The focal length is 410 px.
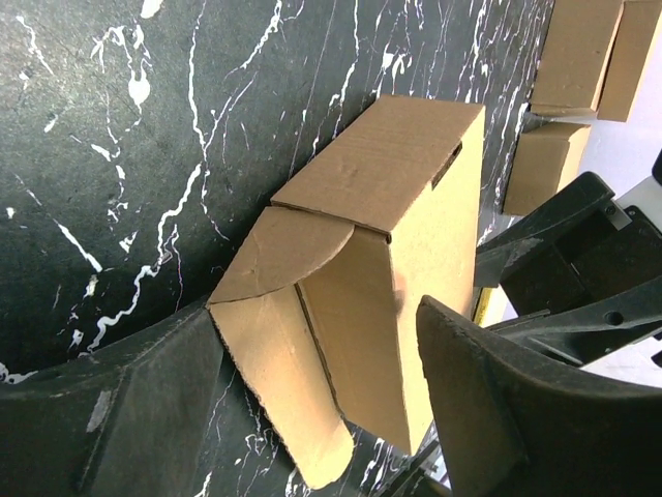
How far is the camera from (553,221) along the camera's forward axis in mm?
261

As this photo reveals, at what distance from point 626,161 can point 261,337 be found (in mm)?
696

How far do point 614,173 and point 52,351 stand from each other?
75.5 centimetres

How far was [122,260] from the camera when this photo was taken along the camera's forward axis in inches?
4.54

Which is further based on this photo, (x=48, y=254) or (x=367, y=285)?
(x=367, y=285)

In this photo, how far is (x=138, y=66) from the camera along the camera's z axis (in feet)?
0.34

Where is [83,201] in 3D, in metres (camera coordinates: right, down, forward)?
(-0.061, -0.013, 0.102)

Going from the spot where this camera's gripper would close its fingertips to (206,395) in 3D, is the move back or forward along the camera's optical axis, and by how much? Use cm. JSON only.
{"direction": "back", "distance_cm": 2.6}

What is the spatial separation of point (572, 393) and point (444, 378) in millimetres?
55

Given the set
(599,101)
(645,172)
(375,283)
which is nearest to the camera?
(375,283)

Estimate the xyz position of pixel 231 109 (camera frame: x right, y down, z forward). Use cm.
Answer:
(-3.0, -4.6, 13.1)

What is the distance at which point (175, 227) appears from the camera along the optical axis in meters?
0.13

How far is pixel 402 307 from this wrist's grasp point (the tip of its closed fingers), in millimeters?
32

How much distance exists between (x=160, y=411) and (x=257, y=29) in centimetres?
11.6

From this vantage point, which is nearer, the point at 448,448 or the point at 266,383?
the point at 448,448

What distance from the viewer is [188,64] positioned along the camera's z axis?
0.377 ft

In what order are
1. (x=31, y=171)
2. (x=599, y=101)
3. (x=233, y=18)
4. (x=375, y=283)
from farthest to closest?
1. (x=599, y=101)
2. (x=375, y=283)
3. (x=233, y=18)
4. (x=31, y=171)

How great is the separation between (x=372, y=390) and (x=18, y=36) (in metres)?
0.19

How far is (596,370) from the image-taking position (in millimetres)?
637

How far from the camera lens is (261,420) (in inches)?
7.77

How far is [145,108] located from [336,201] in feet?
0.21

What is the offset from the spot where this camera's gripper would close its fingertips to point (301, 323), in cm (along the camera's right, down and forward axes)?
(-0.8, 1.4, 3.9)

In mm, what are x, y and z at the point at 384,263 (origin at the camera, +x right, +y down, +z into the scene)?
(20, 4, 135)

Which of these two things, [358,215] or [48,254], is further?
[358,215]

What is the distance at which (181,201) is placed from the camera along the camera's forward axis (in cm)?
12.6

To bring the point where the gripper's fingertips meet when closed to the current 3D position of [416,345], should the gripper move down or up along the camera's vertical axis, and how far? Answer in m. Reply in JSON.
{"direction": "down", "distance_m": 0.023}

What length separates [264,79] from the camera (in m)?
0.14
